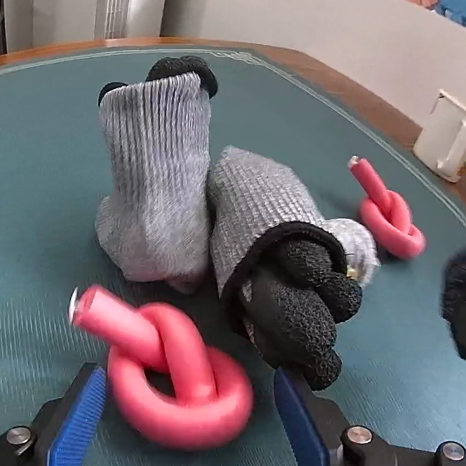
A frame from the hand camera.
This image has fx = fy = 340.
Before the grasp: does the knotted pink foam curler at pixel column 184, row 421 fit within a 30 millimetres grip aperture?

no

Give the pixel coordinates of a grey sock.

column 154, row 179

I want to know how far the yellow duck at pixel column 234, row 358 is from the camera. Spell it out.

can't see any yellow duck

